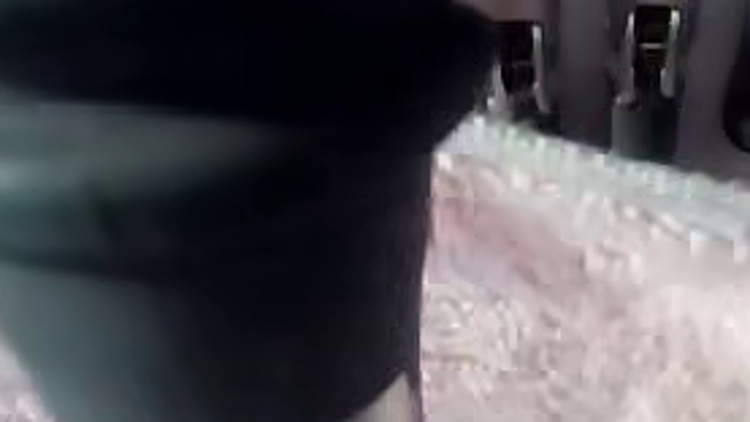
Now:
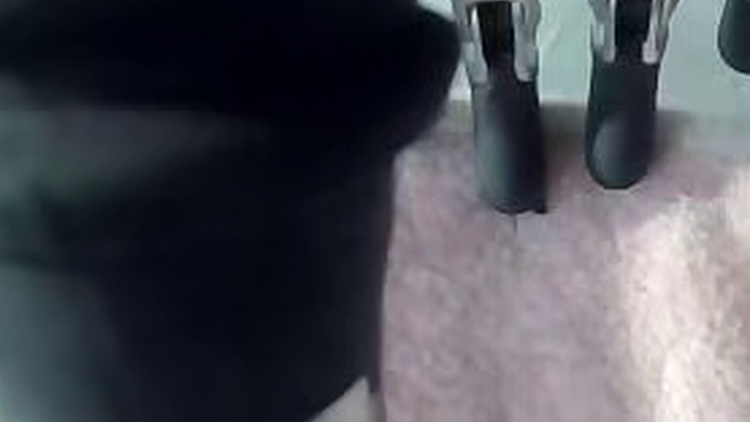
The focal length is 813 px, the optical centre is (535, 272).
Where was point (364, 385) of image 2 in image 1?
on the gripper
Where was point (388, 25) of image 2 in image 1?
on the gripper
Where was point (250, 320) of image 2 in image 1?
on the gripper
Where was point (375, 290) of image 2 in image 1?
on the gripper
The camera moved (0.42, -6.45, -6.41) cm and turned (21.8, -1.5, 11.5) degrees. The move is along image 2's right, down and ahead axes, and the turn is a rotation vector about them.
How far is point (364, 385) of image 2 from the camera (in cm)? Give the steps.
In image 1: it moves with the camera, so can't triangulate
Depth ≈ 7.0 cm
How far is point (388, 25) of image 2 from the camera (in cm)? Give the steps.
In image 1: it moves with the camera, so can't triangulate
Depth ≈ 5.6 cm
